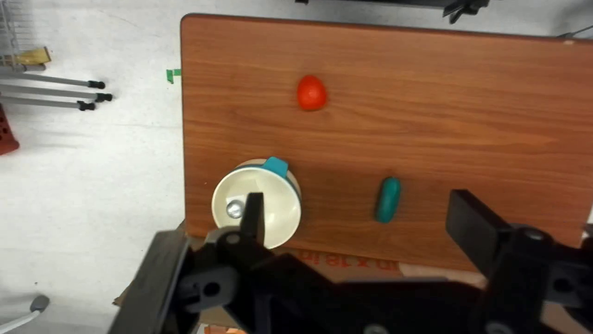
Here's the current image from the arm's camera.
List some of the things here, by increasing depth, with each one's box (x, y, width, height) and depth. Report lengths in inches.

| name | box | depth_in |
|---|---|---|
| red tomato | [297, 75, 30, 35] | 17.2 |
| white pot | [211, 157, 90, 92] | 17.9 |
| yellow brush | [17, 47, 34, 18] | 47.5 |

